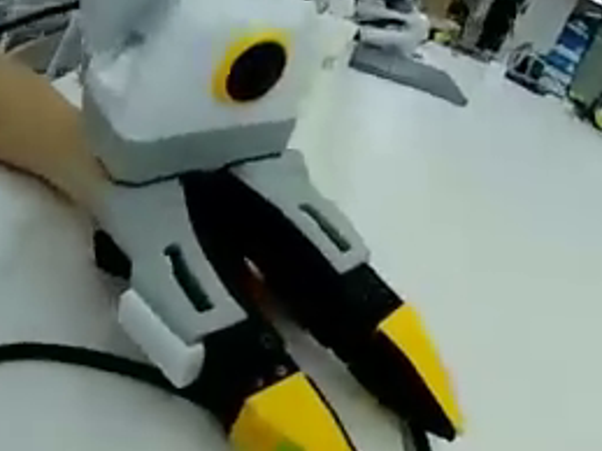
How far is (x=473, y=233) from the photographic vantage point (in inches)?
13.17

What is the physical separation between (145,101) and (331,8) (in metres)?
0.962

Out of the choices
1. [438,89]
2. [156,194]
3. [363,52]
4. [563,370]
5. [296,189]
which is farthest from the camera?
[363,52]

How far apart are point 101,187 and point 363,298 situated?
0.346 ft

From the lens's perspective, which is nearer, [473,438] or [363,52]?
[473,438]

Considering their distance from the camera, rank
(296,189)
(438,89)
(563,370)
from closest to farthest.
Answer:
(296,189)
(563,370)
(438,89)

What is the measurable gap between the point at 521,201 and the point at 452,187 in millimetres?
84

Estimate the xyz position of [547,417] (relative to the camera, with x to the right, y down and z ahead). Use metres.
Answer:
(0.111, 0.087, 0.191)

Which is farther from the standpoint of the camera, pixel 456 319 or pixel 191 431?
pixel 456 319

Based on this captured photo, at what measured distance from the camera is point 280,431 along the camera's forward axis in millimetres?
128

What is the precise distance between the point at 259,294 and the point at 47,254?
108 millimetres

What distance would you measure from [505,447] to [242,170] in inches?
6.13

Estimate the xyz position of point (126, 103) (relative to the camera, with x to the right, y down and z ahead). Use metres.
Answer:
(-0.058, -0.041, 0.149)

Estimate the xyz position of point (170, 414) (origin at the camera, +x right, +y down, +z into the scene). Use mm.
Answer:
(-48, 62, 158)

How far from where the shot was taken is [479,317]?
0.812 feet

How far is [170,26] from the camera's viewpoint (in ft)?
0.474

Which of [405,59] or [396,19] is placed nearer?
[405,59]

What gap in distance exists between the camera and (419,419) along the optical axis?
0.538 feet

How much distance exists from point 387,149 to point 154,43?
318mm

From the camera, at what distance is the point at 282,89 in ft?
0.580

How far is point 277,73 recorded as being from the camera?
0.554 ft

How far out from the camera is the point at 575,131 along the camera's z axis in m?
0.981

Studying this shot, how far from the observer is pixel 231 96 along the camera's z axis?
6.39 inches
